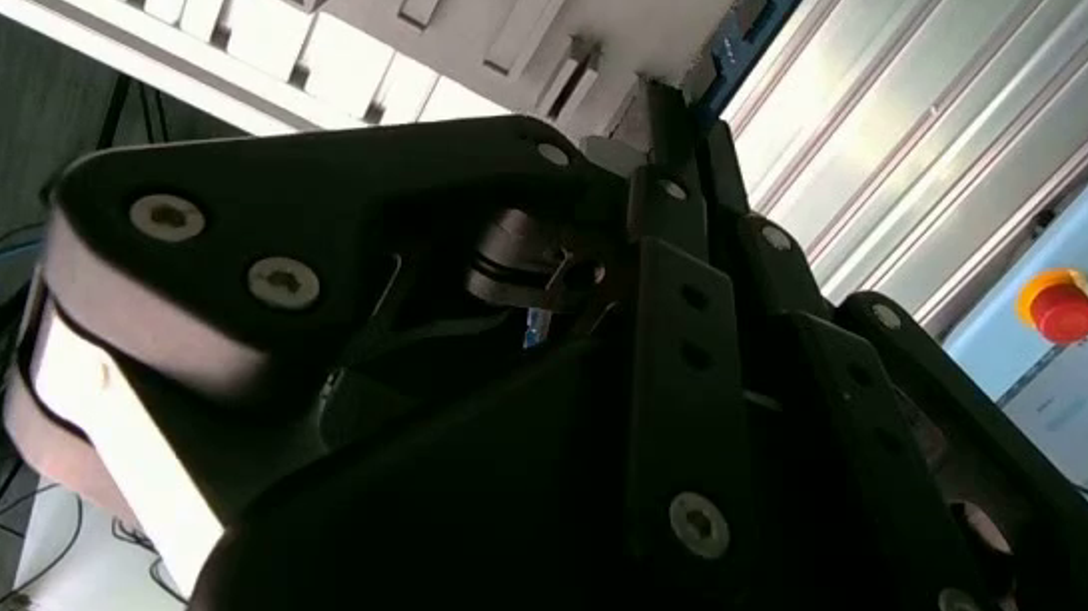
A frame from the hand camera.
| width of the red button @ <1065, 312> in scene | 29 mm |
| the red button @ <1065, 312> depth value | 380 mm |
